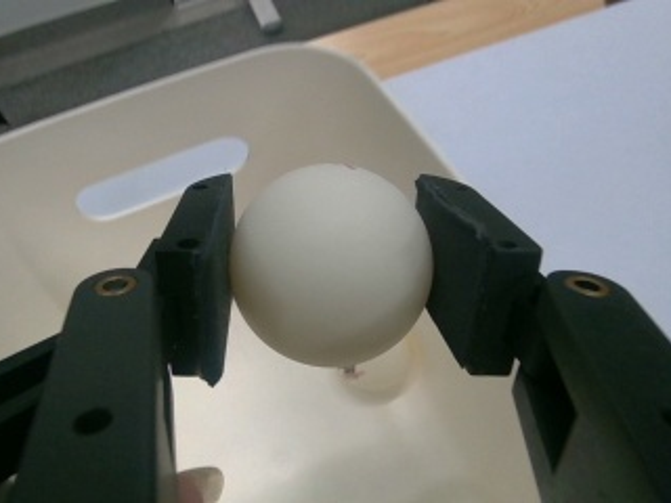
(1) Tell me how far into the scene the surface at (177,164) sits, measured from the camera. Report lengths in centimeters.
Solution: Its depth is about 33.0 cm.
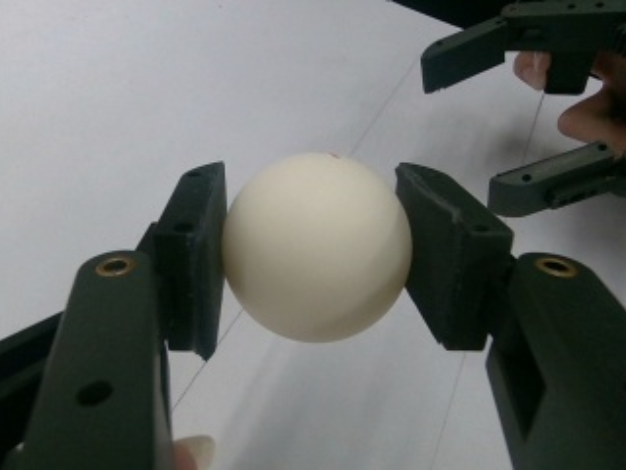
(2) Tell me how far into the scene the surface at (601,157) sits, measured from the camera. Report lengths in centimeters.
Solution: Its depth is about 15.9 cm.
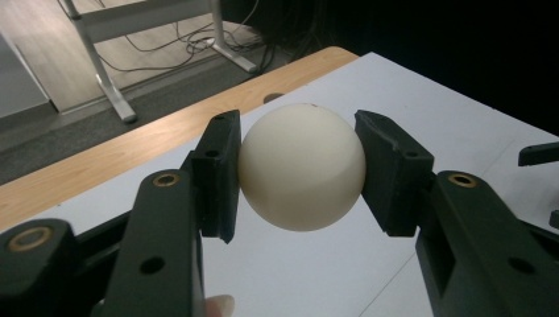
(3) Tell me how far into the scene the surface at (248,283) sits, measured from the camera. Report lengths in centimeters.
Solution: Its depth is about 27.3 cm.
